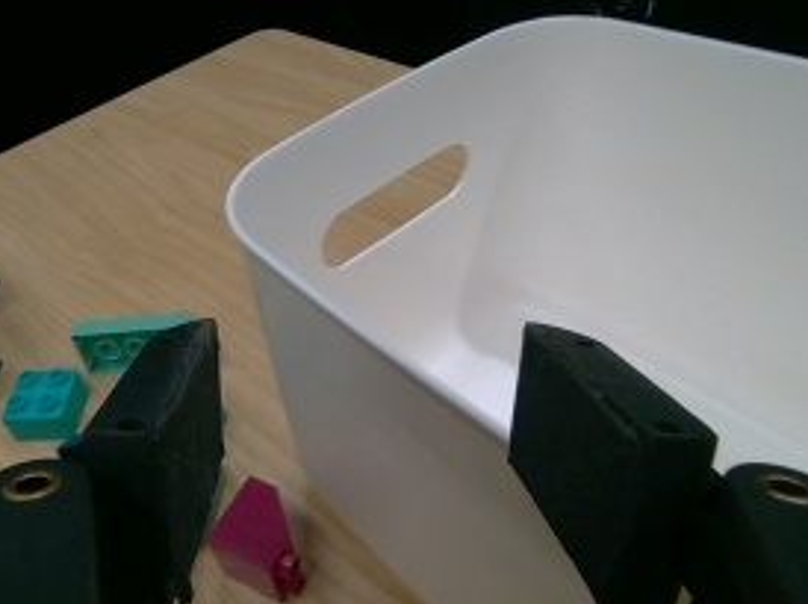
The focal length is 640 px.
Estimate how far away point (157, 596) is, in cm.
7.7
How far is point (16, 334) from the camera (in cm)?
38.3
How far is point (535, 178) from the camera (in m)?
0.291
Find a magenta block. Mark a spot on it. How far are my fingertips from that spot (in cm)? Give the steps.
Where the fingertips would meet: pixel (367, 387), depth ≈ 11.2 cm
Magenta block: pixel (255, 534), depth ≈ 24.1 cm
Forward = object depth − fingertip depth = 24.1 − 11.2 = 12.9 cm
Right of the fingertips ≈ -3.2 cm
Down from the fingertips ≈ 6.3 cm
Straight-line distance = √(forward² + right² + down²) = √(12.9² + (-3.2)² + 6.3²) = 14.7 cm
